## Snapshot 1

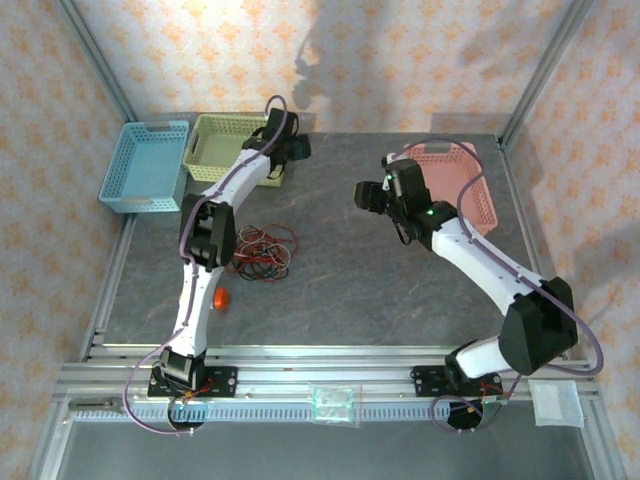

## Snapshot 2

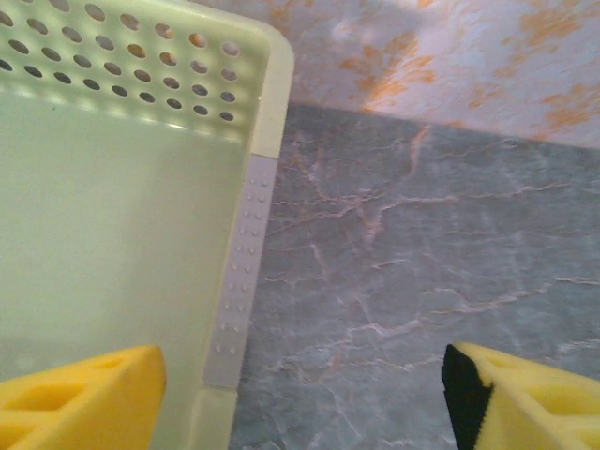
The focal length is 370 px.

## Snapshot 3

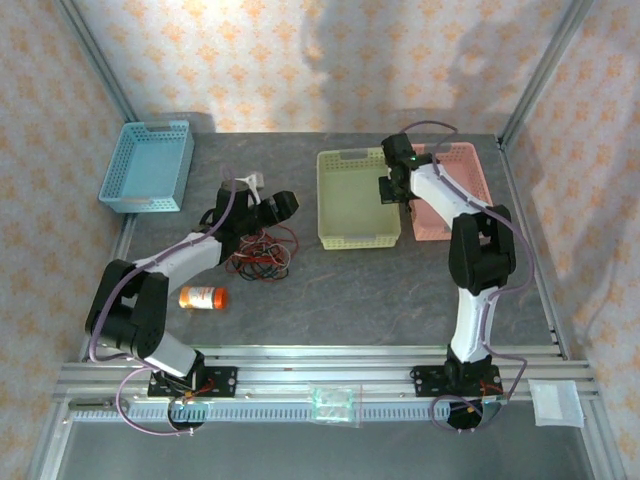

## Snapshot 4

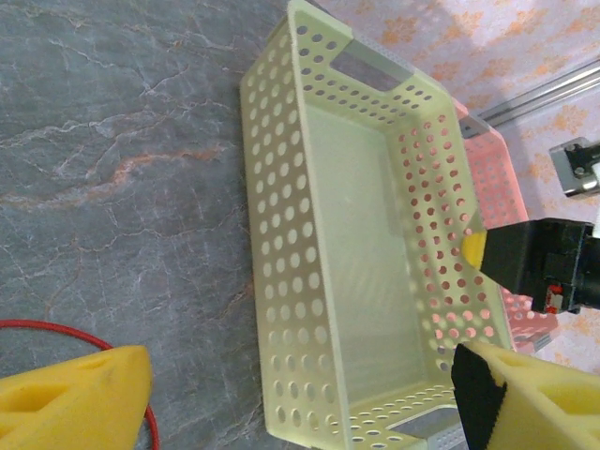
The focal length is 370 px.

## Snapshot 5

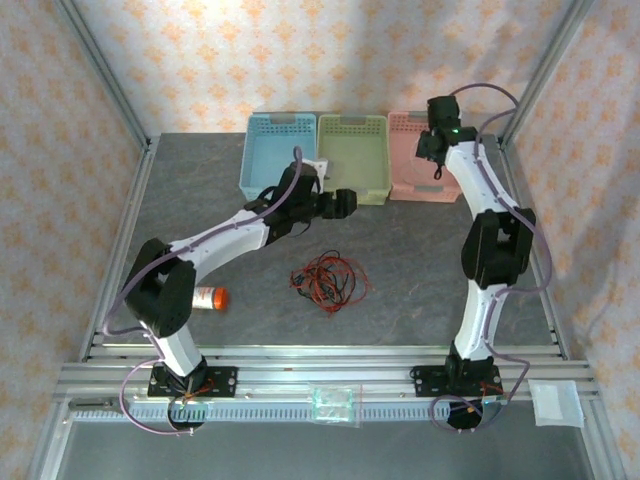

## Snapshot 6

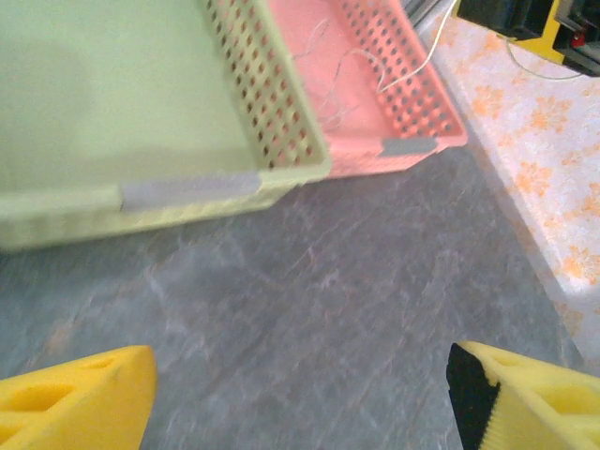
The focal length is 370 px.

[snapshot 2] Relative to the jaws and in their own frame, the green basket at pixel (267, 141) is 13 millimeters left, 40 millimeters up and 69 millimeters forward.
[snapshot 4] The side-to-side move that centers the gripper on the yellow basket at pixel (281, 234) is 12 millimeters left.
